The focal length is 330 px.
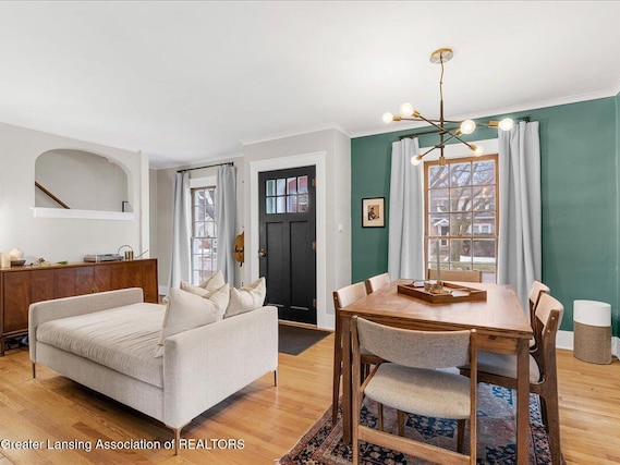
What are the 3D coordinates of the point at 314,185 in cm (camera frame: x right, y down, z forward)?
(6, -62, 432)

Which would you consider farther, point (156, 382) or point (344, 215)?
point (344, 215)

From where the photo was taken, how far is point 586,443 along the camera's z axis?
191cm

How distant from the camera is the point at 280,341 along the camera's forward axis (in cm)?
383

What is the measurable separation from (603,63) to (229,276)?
5.15m

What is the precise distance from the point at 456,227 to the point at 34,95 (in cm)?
473

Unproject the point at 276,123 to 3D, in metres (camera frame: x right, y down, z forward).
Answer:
(-0.42, -1.37, 4.10)

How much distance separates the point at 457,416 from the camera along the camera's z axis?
4.64 ft

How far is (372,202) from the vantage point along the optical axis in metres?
4.40

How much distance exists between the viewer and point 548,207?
136 inches

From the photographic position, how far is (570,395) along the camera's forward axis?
2.47m

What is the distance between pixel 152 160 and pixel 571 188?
6.32 meters

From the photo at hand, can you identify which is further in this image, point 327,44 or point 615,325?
point 615,325

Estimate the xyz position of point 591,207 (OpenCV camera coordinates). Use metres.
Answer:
(2.88, -0.26, 3.29)

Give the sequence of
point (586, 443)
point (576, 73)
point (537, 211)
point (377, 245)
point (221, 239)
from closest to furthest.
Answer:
point (586, 443) < point (576, 73) < point (537, 211) < point (377, 245) < point (221, 239)

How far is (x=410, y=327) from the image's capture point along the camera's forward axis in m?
1.70

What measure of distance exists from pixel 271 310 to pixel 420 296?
1.17 m

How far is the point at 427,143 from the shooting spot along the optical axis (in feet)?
13.3

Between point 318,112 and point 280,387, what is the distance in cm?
288

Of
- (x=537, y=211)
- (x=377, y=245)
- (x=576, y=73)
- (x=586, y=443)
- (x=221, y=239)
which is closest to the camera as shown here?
(x=586, y=443)

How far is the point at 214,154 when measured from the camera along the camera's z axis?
18.6 feet

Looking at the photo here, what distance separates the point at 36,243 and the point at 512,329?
5088 millimetres

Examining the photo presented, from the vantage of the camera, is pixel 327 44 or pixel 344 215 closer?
pixel 327 44
